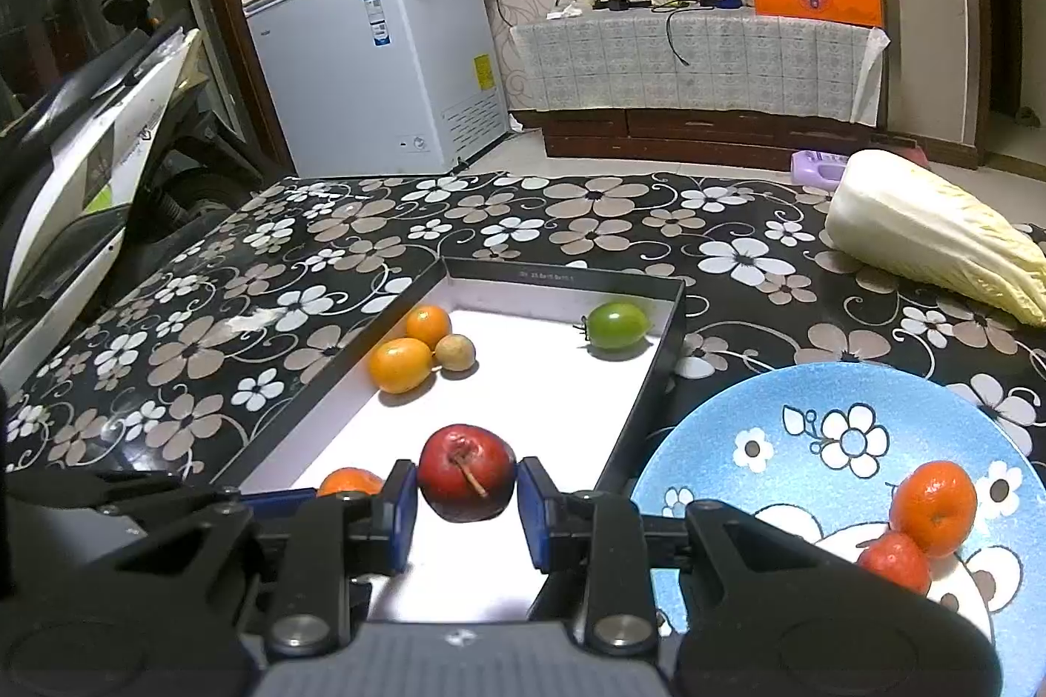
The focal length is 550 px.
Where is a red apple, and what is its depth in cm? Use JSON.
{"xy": [464, 469], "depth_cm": 13.3}
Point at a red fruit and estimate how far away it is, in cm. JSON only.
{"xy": [897, 559], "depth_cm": 14.3}
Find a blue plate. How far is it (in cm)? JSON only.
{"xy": [810, 449], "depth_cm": 22.6}
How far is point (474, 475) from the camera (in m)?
0.13
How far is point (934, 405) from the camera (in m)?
0.20
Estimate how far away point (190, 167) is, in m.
1.29
